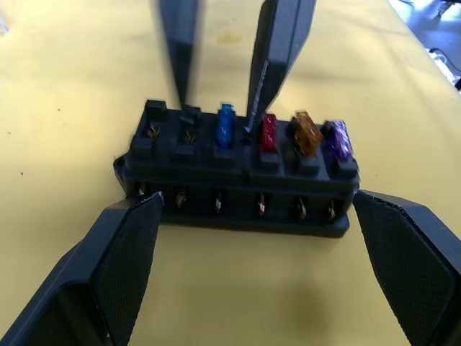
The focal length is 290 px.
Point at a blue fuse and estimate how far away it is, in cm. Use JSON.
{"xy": [226, 113], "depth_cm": 11.0}
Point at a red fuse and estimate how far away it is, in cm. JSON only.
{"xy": [268, 142], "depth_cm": 10.8}
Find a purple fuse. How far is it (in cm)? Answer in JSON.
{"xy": [338, 140], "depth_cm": 11.3}
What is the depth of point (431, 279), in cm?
6.2
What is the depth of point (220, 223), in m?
0.117
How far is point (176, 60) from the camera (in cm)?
10.1
